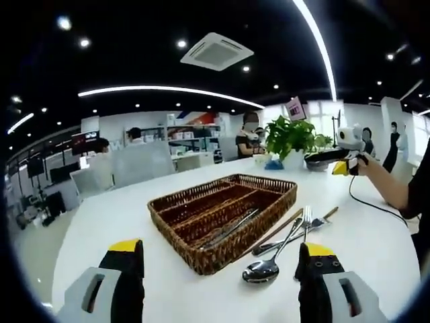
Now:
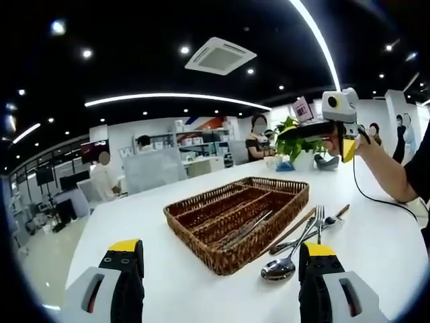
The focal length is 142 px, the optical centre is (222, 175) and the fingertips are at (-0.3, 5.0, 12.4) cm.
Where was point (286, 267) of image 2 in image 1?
[269, 269]
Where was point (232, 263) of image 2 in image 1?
[212, 263]
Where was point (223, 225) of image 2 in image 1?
[206, 222]
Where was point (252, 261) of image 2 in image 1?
[234, 261]
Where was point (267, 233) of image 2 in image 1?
[250, 233]
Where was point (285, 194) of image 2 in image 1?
[272, 193]
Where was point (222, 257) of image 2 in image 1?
[202, 257]
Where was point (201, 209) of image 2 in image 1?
[185, 205]
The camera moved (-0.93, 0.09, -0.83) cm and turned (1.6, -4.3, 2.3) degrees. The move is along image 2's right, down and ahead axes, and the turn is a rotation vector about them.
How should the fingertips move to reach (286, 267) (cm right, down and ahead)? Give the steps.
Same point in image 1: (269, 269)
Lens distortion: too large to triangulate
Estimated depth ~ 14.5 cm
Right of the camera ~ 8.4 cm
Down from the camera ~ 12.1 cm
Offset = (right, down, depth) - fingertips = (8.4, 12.1, 14.5) - (-0.3, 5.0, 12.4) = (8.7, 7.1, 2.1) cm
If I closed now, would that point be between the fingertips? no
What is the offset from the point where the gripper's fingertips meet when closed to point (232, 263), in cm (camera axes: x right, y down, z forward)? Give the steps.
Same point in image 1: (212, 263)
Lens distortion: too large to triangulate
Estimated depth ~ 17.5 cm
Right of the camera ~ 1.3 cm
Down from the camera ~ 12.6 cm
Offset = (right, down, depth) - fingertips = (1.3, 12.6, 17.5) - (-0.3, 5.0, 12.4) = (1.6, 7.6, 5.1) cm
If I closed now, would that point be between the fingertips? no
